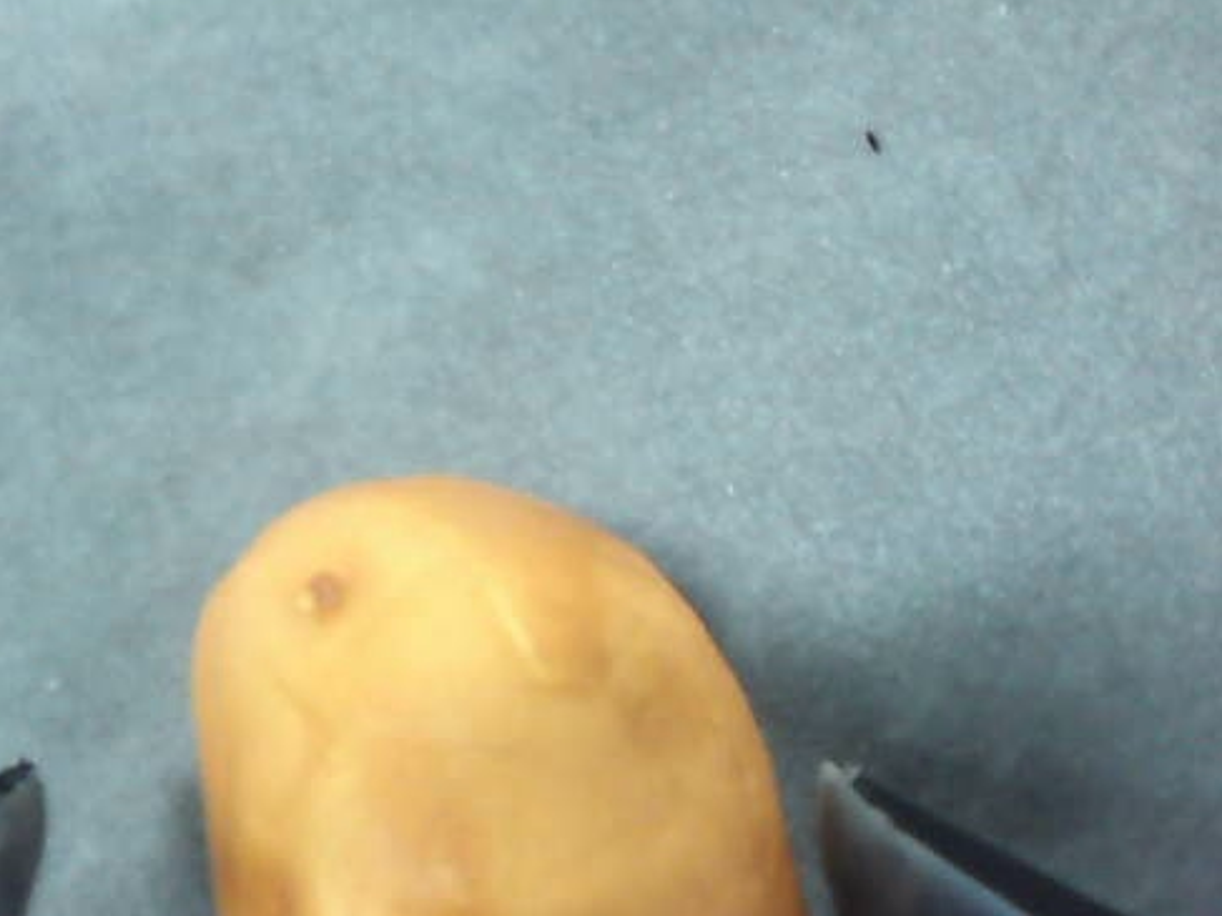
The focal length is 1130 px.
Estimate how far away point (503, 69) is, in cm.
19.4
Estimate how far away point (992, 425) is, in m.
0.174
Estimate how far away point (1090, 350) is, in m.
0.177
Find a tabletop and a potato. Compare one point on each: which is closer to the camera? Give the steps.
Tabletop: pixel (382, 227), depth ≈ 18.6 cm
Potato: pixel (495, 831), depth ≈ 10.9 cm
Comparison: 10.9 < 18.6
Closer to the camera: potato
